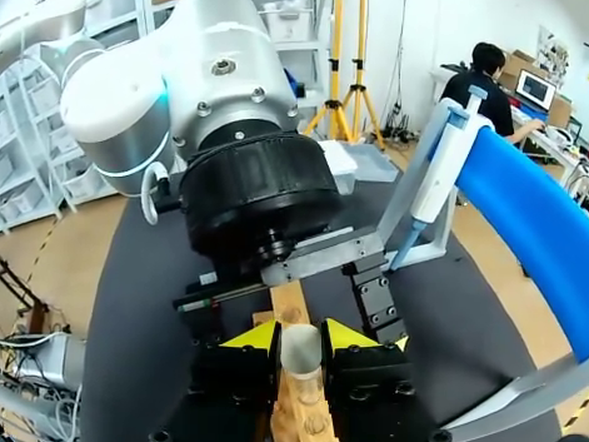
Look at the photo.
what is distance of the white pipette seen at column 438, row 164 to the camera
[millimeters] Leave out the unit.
215
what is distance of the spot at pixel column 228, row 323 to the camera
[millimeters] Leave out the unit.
348
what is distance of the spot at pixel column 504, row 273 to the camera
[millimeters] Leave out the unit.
1204
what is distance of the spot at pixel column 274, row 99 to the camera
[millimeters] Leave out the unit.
152
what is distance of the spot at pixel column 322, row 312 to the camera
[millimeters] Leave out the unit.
356
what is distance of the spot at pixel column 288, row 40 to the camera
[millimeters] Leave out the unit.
1383
